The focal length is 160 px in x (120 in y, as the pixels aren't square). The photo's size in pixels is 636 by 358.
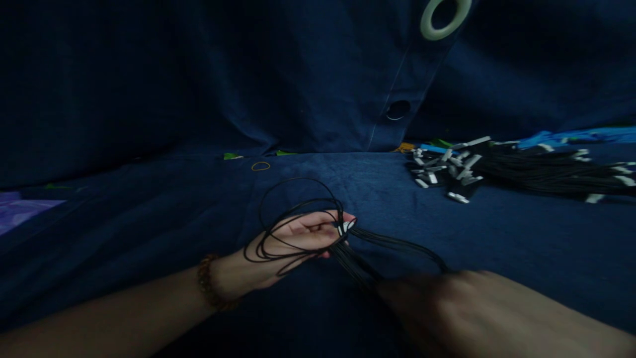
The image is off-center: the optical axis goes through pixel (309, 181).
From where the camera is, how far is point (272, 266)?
13.9 centimetres

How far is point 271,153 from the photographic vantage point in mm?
424

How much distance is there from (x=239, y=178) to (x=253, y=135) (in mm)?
148

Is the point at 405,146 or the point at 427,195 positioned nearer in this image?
the point at 427,195

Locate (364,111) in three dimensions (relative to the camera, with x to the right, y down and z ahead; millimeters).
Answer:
(124, -209, 357)

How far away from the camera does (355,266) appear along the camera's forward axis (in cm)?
15.1

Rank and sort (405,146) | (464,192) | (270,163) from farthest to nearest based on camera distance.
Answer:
(405,146) → (270,163) → (464,192)

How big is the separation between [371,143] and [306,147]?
0.164 metres

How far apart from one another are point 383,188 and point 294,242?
23.4 cm

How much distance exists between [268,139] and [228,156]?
0.401ft

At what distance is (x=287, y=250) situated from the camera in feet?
0.447

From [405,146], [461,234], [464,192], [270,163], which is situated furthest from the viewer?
[405,146]

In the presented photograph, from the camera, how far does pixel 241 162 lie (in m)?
0.402

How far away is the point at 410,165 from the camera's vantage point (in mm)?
382

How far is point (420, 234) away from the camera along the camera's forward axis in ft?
0.720

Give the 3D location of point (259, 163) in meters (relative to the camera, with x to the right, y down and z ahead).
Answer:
(-0.125, -0.057, 0.391)

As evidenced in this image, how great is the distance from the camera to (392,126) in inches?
14.81

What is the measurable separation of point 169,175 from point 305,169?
0.311 m

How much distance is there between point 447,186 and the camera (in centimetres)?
29.8

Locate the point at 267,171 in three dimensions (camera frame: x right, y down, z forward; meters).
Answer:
(-0.097, -0.028, 0.367)

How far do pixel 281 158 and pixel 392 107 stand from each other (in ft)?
0.974

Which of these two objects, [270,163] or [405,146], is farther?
[405,146]

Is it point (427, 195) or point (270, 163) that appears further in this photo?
point (270, 163)
